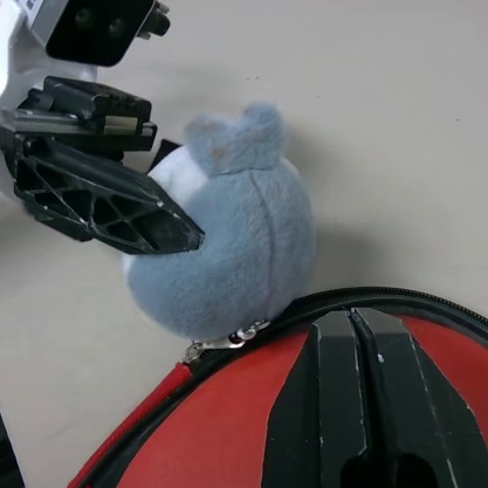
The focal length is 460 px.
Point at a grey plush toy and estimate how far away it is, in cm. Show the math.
Position in the image: (226, 238)
Endpoints: (184, 144), (248, 326)
Size in pixels = sqrt((248 - 184)**2 + (326 - 144)**2) = 193 px
Physical size ~ 7.0 cm
Depth = focal length * physical size / size in pixels = 460 * 7.0 / 193 = 16.7 cm
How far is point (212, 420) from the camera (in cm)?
16.0
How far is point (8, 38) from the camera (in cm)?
17.9
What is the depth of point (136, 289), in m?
0.166
